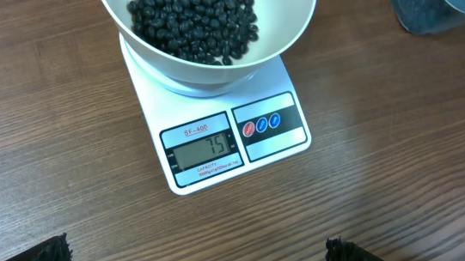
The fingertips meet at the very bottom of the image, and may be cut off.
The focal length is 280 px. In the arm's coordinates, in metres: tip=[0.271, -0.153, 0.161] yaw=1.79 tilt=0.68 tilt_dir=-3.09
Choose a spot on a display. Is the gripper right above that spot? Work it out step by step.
Display: pixel (202, 150)
Where the gripper would land: (180, 230)
Gap right in the image ~ 0.018 m
Gap up in the image ~ 0.073 m
Image right, in the arm's axes = (cos(yaw), sin(yaw)) = (cos(1.79), sin(1.79)) = (-0.217, 0.976)
Image up, in the arm's axes = (-sin(yaw), cos(yaw)) = (-0.976, -0.217)
Move = gap right * image right + gap up * image up = 0.018 * (-0.217, 0.976) + 0.073 * (-0.976, -0.217) = (-0.075, 0.002) m
New position = tip + move = (0.271, -0.153) + (-0.075, 0.002) = (0.196, -0.151) m
Length of the move = sqrt((-0.075)**2 + 0.002**2) = 0.075 m
Lined up (within 0.02 m)? 0.075 >= 0.02, so no
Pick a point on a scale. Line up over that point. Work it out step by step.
Scale: pixel (229, 128)
Where the gripper would land: (180, 230)
Gap right in the image ~ 0.044 m
Gap up in the image ~ 0.096 m
Image right, in the arm's axes = (cos(yaw), sin(yaw)) = (cos(1.79), sin(1.79)) = (-0.217, 0.976)
Image up, in the arm's axes = (-sin(yaw), cos(yaw)) = (-0.976, -0.217)
Move = gap right * image right + gap up * image up = 0.044 * (-0.217, 0.976) + 0.096 * (-0.976, -0.217) = (-0.103, 0.022) m
New position = tip + move = (0.271, -0.153) + (-0.103, 0.022) = (0.168, -0.131) m
Length of the move = sqrt((-0.103)**2 + 0.022**2) = 0.105 m
Lined up before the move (within 0.02 m)? 0.105 >= 0.02, so no
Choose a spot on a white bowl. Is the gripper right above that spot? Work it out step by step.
White bowl: pixel (284, 15)
Where the gripper would land: (180, 230)
Gap right in the image ~ 0.083 m
Gap up in the image ~ 0.183 m
Image right, in the arm's axes = (cos(yaw), sin(yaw)) = (cos(1.79), sin(1.79)) = (-0.217, 0.976)
Image up, in the arm's axes = (-sin(yaw), cos(yaw)) = (-0.976, -0.217)
Move = gap right * image right + gap up * image up = 0.083 * (-0.217, 0.976) + 0.183 * (-0.976, -0.217) = (-0.197, 0.041) m
New position = tip + move = (0.271, -0.153) + (-0.197, 0.041) = (0.074, -0.112) m
Length of the move = sqrt((-0.197)**2 + 0.041**2) = 0.201 m
Lined up (within 0.02 m)? 0.201 >= 0.02, so no
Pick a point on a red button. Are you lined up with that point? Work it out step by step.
Red button: pixel (248, 131)
Where the gripper would land: (180, 230)
Gap right in the image ~ 0.064 m
Gap up in the image ~ 0.093 m
Image right, in the arm's axes = (cos(yaw), sin(yaw)) = (cos(1.79), sin(1.79)) = (-0.217, 0.976)
Image up, in the arm's axes = (-sin(yaw), cos(yaw)) = (-0.976, -0.217)
Move = gap right * image right + gap up * image up = 0.064 * (-0.217, 0.976) + 0.093 * (-0.976, -0.217) = (-0.105, 0.042) m
New position = tip + move = (0.271, -0.153) + (-0.105, 0.042) = (0.166, -0.111) m
Length of the move = sqrt((-0.105)**2 + 0.042**2) = 0.113 m
Lined up (within 0.02 m)? 0.113 >= 0.02, so no
